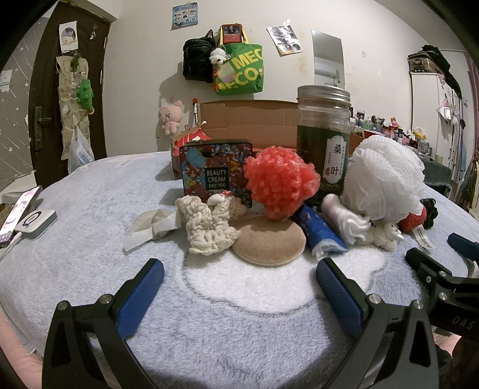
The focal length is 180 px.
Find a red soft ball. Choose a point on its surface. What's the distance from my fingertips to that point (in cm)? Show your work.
Where the fingertips would meet: pixel (239, 255), depth ≈ 13.1 cm
Red soft ball: pixel (281, 181), depth ≈ 11.5 cm
Forward = object depth - fingertip depth = 11.5 - 13.1 = -1.6 cm
Right of the fingertips ≈ 2.7 cm
Down from the fingertips ≈ -5.1 cm
Distance = sqrt(forward^2 + right^2 + down^2) = sqrt((-1.6)^2 + 2.7^2 + (-5.1)^2) = 6.0 cm
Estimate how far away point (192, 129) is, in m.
0.366
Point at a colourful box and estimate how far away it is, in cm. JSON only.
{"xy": [212, 165], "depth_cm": 16.5}
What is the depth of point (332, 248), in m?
0.112
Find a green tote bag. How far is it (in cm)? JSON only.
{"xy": [240, 76], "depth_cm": 92.8}
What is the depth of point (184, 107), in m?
1.165
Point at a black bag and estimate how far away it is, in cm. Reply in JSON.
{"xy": [197, 64], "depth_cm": 87.9}
